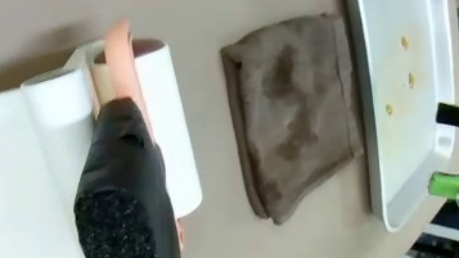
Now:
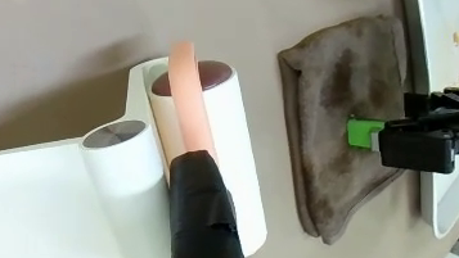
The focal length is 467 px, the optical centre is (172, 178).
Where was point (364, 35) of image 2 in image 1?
[304, 32]
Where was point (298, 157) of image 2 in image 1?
[244, 142]
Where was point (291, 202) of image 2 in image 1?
[234, 184]
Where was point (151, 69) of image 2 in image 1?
[94, 48]
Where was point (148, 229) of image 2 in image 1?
[77, 158]
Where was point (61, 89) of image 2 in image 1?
[16, 62]
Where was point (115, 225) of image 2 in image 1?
[49, 156]
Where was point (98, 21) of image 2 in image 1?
[50, 5]
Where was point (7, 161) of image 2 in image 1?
out of view
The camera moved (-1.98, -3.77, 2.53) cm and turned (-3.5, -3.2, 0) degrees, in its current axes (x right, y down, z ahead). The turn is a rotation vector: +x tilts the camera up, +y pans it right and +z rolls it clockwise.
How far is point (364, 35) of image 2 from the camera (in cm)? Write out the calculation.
Match in image 1: (304, 32)
Lens distortion: too large to triangulate
Estimated depth: about 35.8 cm
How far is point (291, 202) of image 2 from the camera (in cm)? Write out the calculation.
Match in image 1: (234, 184)
Lens distortion: small
Corrected for the turn = (234, 184) rotated by (3.5, 3.2, 0) degrees = (261, 155)
Disparity in y = 155 - 202 = -47 px
Pixels from centre = 155 - 178 = -23 px
Depth = (focal length * move down - pixels from centre * move ahead) / disparity = (467 * (-3.77) - (-23) * 2.53) / (-47) = (-1760.59 - (-58.19)) / (-47) = -1702.4 / (-47) = 36.2 cm
